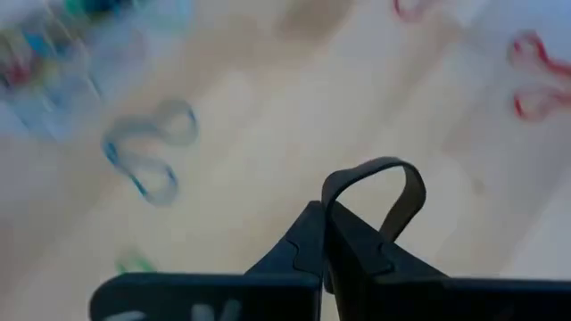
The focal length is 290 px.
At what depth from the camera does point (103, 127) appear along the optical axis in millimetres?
241

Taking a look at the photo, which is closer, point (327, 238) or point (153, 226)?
point (327, 238)

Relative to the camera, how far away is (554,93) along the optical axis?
0.26 m

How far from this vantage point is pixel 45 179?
23.1cm

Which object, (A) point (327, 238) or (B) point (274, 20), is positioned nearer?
(A) point (327, 238)

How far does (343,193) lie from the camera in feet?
0.77

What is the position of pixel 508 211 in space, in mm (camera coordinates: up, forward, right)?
(-39, 234, 180)

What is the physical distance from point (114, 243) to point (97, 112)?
0.11 meters

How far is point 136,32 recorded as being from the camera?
25.7 centimetres

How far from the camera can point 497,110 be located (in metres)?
0.25

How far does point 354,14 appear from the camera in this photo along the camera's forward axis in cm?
26.7

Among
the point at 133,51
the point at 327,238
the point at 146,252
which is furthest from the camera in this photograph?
the point at 133,51

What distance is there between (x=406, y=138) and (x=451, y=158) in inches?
1.60

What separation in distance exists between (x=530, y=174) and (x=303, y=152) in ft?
0.63

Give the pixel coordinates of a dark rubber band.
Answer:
(379,191)

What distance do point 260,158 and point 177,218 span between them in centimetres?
8.1

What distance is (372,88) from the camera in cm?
25.3

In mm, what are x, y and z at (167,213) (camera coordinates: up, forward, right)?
(-39, 228, -96)
